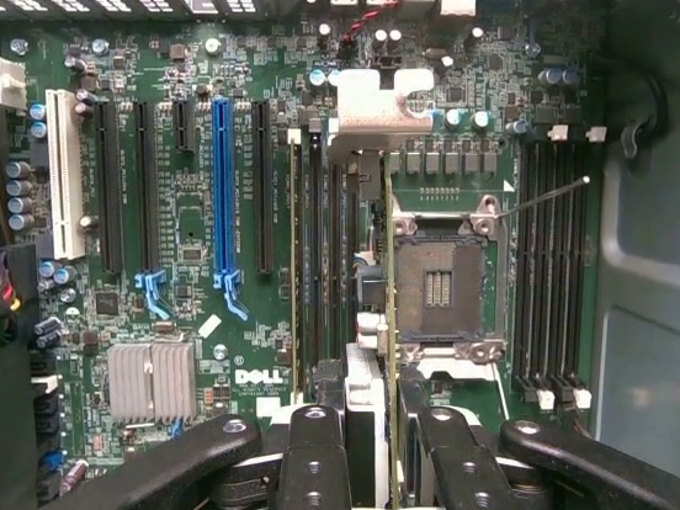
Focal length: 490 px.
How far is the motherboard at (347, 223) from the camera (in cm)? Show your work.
True size ≈ 30.7 cm
Edges: (38, 251), (598, 202)
Apparent size = √((598 - 38)² + (251 - 202)²) = 562 px
Distance = focal length · true size / apparent size = 490 · 30.7 / 562 = 26.8 cm
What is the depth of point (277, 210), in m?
0.262
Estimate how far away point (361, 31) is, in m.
0.252
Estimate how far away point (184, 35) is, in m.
0.253
